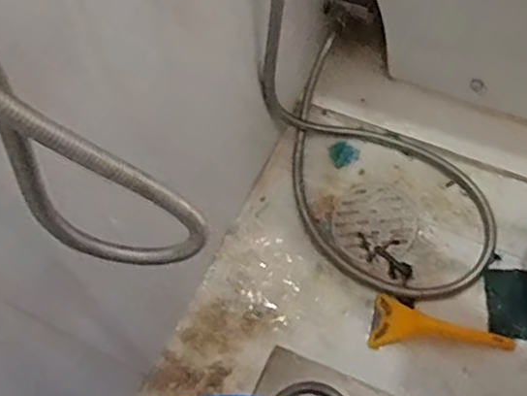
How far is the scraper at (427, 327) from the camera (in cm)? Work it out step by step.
Edges: (367, 340), (515, 343)
Actual size ≈ 17.1 cm
Apparent size = √((515 − 367)² + (343 − 340)²) = 148 px
Focal length ≈ 630 px
Distance from the camera = focal length × actual size ÷ apparent size = 630 × 17.1 ÷ 148 = 72.8 cm
